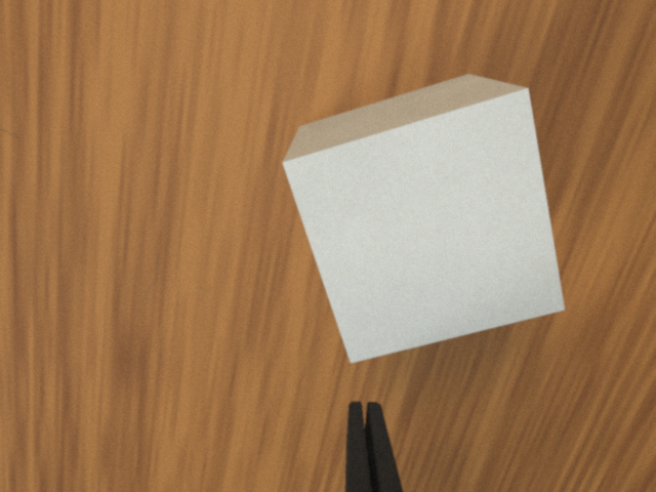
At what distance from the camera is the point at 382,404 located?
0.515 ft

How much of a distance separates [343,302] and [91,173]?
0.254ft

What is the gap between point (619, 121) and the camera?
0.13 meters

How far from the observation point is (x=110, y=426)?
16.2 centimetres

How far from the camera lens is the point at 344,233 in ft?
0.31

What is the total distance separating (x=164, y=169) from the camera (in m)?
0.13

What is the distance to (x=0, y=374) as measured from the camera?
156mm

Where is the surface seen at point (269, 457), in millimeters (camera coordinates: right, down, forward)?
(-19, 67, 165)

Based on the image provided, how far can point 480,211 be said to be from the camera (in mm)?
92

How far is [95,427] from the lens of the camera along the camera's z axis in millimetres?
162

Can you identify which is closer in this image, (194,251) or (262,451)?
(194,251)

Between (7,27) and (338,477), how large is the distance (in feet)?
0.50

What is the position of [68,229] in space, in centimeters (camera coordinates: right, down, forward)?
(-6.9, -0.4, 13.9)

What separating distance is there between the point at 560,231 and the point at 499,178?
0.06 meters

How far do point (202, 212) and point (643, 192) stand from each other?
0.368ft
